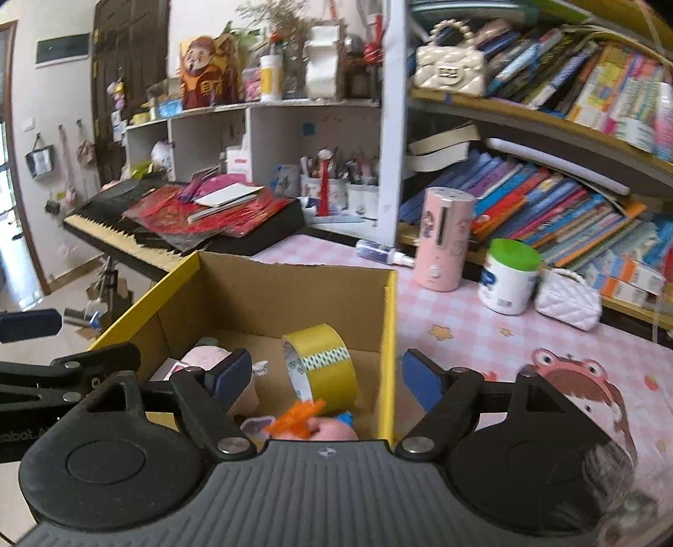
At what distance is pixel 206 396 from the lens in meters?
0.076

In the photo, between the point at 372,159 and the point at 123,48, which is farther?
the point at 123,48

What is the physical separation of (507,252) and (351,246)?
0.340 metres

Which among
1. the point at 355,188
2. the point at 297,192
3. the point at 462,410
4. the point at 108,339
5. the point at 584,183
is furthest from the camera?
the point at 297,192

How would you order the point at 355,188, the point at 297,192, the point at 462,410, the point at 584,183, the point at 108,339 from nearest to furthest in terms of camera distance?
1. the point at 462,410
2. the point at 108,339
3. the point at 584,183
4. the point at 355,188
5. the point at 297,192

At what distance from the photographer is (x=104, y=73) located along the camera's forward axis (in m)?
1.411

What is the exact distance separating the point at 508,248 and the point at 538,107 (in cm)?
28.3

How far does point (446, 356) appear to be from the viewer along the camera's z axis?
0.373 meters

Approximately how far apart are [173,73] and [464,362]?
1.566 m

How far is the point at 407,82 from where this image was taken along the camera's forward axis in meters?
0.462

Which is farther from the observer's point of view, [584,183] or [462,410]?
[584,183]

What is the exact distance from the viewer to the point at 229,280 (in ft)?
1.200

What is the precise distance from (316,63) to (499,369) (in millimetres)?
568

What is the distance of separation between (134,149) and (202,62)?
2.165 feet

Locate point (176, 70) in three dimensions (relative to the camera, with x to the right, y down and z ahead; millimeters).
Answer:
(-677, -955, 1085)

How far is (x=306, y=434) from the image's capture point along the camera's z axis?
0.198 m

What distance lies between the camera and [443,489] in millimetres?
43

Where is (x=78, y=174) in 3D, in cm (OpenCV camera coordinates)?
(-186.0, -79.0, 173.9)

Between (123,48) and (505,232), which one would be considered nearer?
(505,232)

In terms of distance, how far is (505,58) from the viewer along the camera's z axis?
15.36 inches

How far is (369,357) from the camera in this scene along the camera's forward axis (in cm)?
36.8

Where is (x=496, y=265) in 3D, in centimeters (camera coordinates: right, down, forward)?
(26.5, -2.1, 43.1)

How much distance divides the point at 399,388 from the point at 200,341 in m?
0.246
